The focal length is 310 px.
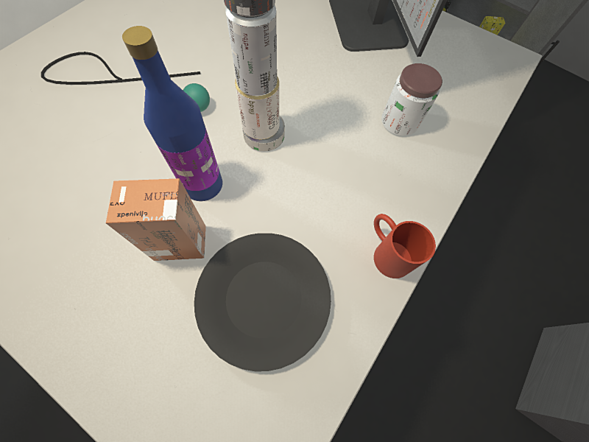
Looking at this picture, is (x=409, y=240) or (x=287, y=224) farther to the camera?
(x=287, y=224)

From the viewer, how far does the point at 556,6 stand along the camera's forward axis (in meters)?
1.141

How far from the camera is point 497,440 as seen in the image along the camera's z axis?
1231 millimetres

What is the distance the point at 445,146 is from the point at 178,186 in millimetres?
546

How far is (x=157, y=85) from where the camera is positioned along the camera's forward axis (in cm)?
36.5

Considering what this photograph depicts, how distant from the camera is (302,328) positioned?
0.491 metres

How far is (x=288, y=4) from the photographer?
83.0cm

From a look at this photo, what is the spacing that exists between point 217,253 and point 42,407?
4.215 feet

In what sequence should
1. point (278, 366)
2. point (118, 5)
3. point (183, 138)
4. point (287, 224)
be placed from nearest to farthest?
point (183, 138), point (278, 366), point (287, 224), point (118, 5)

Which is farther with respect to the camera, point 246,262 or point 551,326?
point 551,326

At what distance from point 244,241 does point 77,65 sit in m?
0.590

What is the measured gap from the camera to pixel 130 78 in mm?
693

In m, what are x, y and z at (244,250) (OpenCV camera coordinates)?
(-0.085, 0.050, 0.535)

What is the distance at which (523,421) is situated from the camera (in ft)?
4.139

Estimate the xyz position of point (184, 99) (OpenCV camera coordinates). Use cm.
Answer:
(-14.2, -15.7, 40.3)

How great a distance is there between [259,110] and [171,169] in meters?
0.175

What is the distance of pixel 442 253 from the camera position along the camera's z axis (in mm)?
1541

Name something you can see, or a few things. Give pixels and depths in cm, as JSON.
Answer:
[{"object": "plate", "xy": [262, 302], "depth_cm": 51.0}, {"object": "box", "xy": [157, 219], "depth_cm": 39.0}, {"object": "can", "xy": [260, 113], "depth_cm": 53.5}, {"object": "ball", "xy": [198, 95], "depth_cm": 62.3}]
